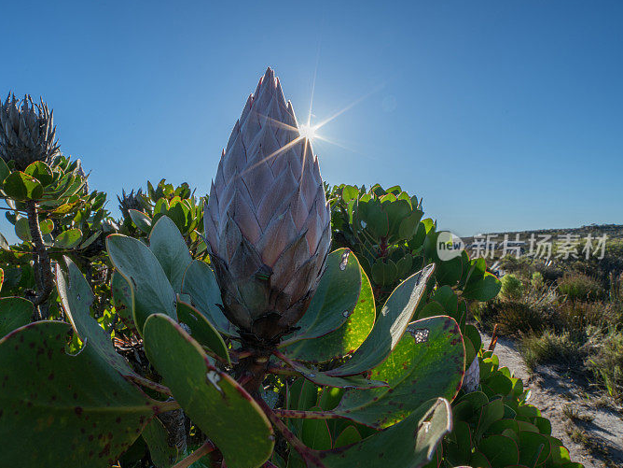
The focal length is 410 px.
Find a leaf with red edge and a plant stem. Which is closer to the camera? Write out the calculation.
Leaf with red edge: pixel (410, 375), depth: about 21.6 cm
Plant stem: pixel (41, 260), depth: about 53.3 cm
Depths: 21.6 < 53.3
Closer: leaf with red edge
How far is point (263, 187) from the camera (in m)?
0.210
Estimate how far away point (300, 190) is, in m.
0.211
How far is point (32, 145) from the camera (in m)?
0.667
